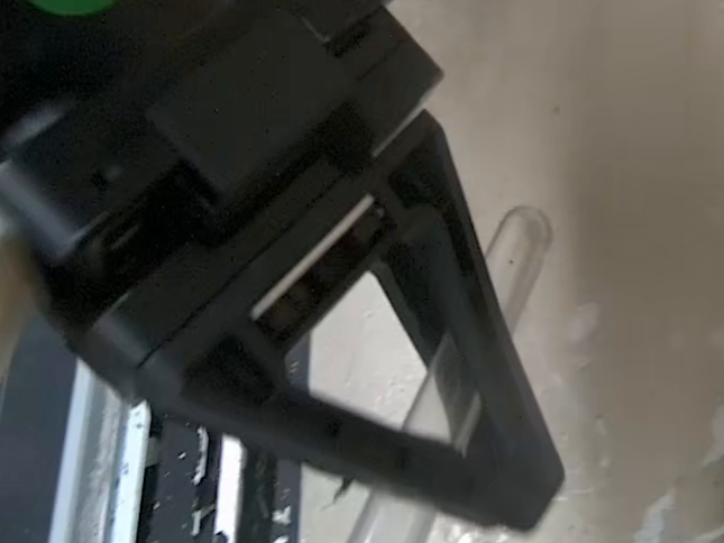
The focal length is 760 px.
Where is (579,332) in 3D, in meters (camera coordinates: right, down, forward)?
(0.093, 0.024, 0.311)

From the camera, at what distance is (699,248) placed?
0.29m

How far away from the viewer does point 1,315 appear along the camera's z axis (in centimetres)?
13.5

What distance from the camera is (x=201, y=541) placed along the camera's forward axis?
0.36m

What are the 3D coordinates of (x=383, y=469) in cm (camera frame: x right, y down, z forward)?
(0.6, 3.4, 14.7)

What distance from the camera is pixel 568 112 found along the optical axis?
33.9 centimetres

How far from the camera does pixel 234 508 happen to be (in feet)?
1.19

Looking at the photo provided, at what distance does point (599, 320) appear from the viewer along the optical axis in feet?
1.01

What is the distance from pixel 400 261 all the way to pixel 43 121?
0.07 meters

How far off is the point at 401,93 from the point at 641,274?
207 millimetres

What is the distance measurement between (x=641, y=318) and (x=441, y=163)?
18.4cm

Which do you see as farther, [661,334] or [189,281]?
[661,334]

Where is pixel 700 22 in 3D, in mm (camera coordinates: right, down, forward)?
(157, -109, 320)

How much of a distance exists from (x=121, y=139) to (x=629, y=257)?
0.24 meters

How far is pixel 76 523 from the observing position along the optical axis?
38.9cm

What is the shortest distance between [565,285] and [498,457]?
0.576 ft

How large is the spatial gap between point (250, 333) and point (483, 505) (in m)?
0.06

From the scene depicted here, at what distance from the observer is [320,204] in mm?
140

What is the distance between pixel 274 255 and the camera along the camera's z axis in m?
0.14
